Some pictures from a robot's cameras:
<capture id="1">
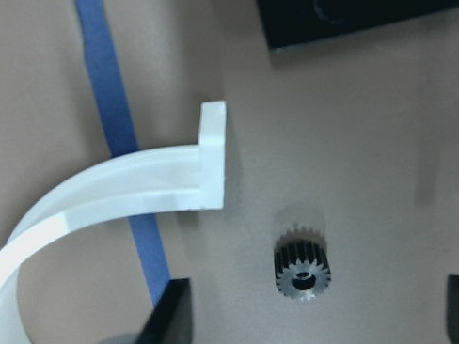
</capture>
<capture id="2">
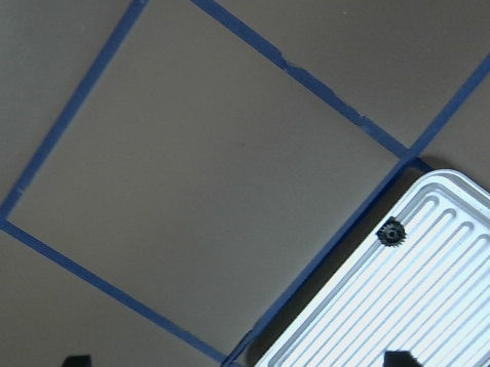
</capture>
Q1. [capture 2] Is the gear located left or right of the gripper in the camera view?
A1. Right.

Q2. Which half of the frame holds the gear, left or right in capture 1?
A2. Right.

